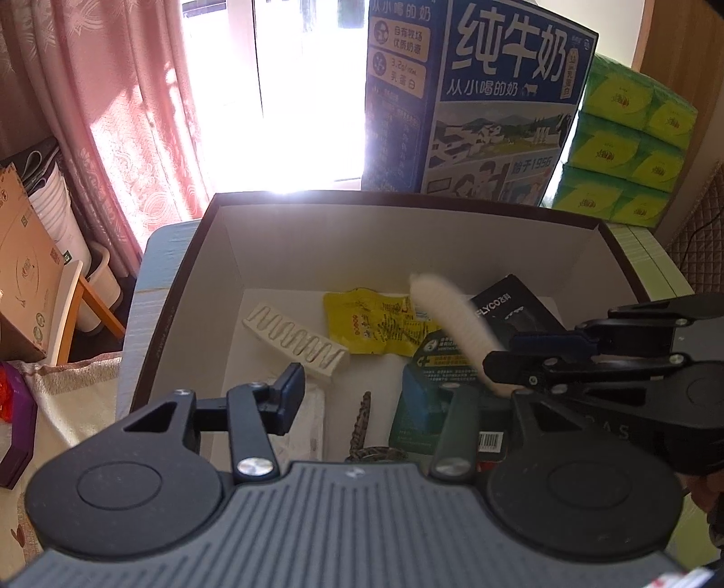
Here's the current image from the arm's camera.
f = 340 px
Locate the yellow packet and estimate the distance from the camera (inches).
x=371, y=326, 11.2 inches
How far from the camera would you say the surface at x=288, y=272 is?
about 12.1 inches
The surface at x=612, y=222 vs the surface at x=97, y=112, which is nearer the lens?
the surface at x=612, y=222
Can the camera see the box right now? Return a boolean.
true
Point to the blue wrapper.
not in frame
